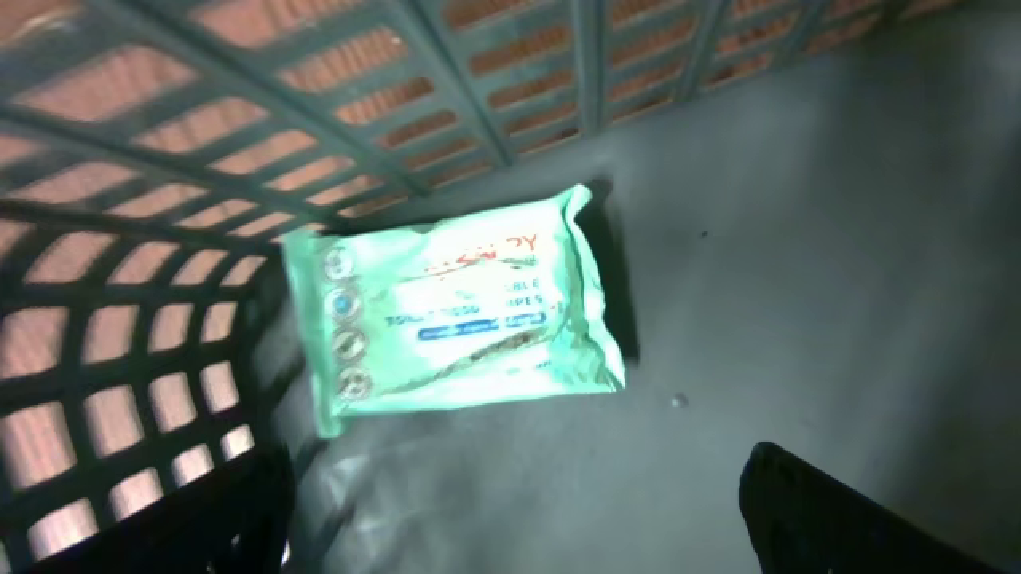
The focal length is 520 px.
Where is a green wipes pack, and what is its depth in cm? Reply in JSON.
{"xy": [449, 308], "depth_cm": 19.6}
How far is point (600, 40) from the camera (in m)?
0.13
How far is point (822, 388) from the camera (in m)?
0.21
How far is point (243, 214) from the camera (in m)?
0.17
